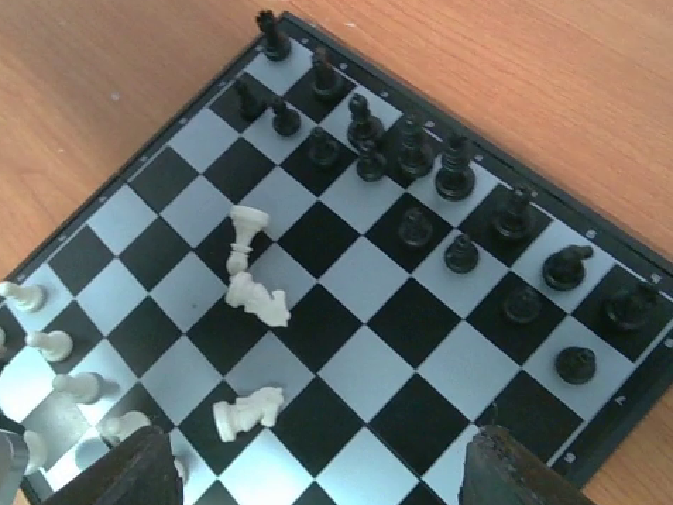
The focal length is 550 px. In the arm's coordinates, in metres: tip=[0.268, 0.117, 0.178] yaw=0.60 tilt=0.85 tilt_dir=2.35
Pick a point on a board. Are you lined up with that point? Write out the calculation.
Board: at (398, 356)
Spot straight below the gripper: (392, 471)
Gap right in the image ≈ 0.004 m
Gap up in the image ≈ 0.049 m
Image right, in the arm's axes = (cos(yaw), sin(yaw)) = (cos(0.60), sin(0.60)) = (0.825, 0.565)
Image up, in the arm's axes = (-sin(yaw), cos(yaw)) = (-0.565, 0.825)
Move = gap right · image right + gap up · image up = 0.004 · (0.825, 0.565) + 0.049 · (-0.565, 0.825) = (-0.024, 0.043) m
Goal = tip + move = (0.268, 0.117) + (-0.024, 0.043) = (0.244, 0.160) m
Distance to move = √((-0.024)² + 0.043²) = 0.049 m
Lined up (within 0.02 m)? 0.049 ≥ 0.02, so no
